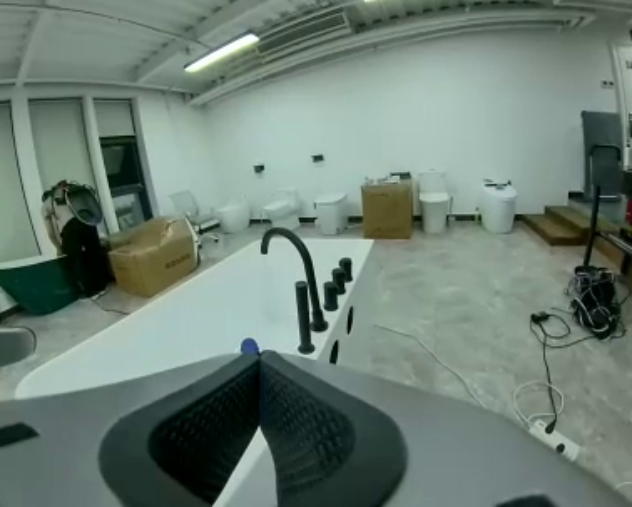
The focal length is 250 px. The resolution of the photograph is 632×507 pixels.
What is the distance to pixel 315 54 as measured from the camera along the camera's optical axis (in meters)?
2.859

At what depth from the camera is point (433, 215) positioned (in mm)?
3008

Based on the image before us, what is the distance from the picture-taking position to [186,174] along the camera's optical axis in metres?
3.931

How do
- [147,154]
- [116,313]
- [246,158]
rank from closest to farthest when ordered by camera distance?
[116,313] → [147,154] → [246,158]

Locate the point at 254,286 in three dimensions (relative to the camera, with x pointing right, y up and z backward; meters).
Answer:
(-0.260, -0.147, -1.061)

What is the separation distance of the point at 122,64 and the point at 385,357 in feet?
14.438

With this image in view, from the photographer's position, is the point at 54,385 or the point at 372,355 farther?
the point at 372,355

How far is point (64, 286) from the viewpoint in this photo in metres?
1.829

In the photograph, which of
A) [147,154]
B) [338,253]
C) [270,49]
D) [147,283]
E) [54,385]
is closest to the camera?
[54,385]

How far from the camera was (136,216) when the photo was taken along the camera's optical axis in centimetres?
332.5

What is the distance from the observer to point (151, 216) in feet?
11.671

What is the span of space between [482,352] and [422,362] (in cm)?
33.0

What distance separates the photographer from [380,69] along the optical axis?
9.846ft

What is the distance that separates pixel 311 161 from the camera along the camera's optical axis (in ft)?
12.559

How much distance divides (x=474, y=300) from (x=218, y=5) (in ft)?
11.688

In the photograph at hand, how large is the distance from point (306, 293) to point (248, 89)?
4.445 meters

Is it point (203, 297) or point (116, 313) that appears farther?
point (116, 313)

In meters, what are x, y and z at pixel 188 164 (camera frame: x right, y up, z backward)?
(-2.249, 1.596, -3.944)

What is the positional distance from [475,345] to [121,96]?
4.909 m

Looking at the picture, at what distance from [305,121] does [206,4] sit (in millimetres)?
2159

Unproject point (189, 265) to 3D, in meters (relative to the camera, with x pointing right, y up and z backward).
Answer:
(-1.370, -0.142, -2.527)

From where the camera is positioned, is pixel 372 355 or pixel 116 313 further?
pixel 116 313

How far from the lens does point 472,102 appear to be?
276.7 centimetres
